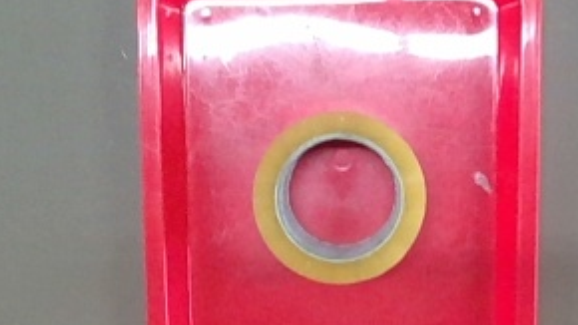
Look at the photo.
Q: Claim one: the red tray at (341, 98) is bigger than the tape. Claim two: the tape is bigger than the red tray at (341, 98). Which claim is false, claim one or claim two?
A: Claim two
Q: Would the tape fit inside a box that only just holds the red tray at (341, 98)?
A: Yes
